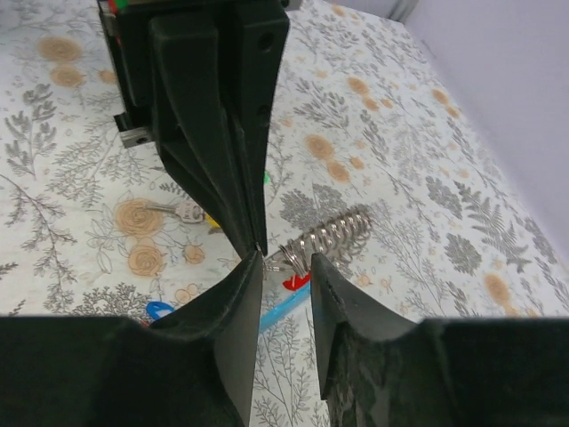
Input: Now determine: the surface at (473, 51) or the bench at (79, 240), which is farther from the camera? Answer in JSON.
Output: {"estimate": "surface at (473, 51)"}
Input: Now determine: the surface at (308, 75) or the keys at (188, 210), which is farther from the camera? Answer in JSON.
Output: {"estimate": "surface at (308, 75)"}
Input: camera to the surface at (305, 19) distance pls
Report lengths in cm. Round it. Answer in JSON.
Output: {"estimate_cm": 60}
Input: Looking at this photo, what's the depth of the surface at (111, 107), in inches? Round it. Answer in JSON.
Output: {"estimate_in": 14}
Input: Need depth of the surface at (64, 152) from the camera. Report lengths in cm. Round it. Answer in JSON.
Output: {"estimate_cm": 30}
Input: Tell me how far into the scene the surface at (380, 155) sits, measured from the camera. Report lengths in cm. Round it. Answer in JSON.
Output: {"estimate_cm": 48}
